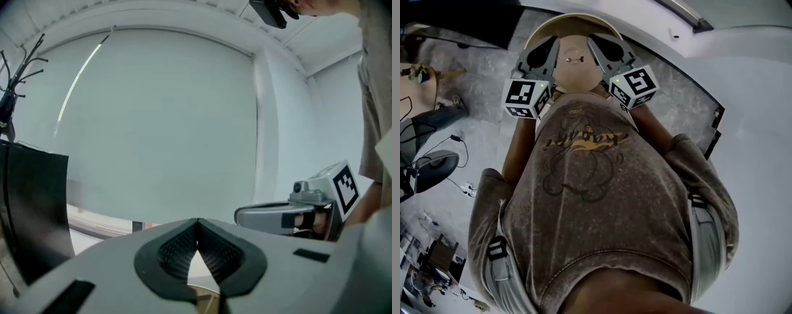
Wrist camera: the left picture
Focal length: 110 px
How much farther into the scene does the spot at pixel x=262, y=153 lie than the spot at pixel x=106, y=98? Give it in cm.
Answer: 22.8 cm
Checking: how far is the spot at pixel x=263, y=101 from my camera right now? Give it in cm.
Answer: 93.3 cm
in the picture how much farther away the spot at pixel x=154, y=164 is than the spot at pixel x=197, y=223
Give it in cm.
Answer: 60.5 cm
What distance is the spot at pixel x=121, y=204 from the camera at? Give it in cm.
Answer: 61.4 cm
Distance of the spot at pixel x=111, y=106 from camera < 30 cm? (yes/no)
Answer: no
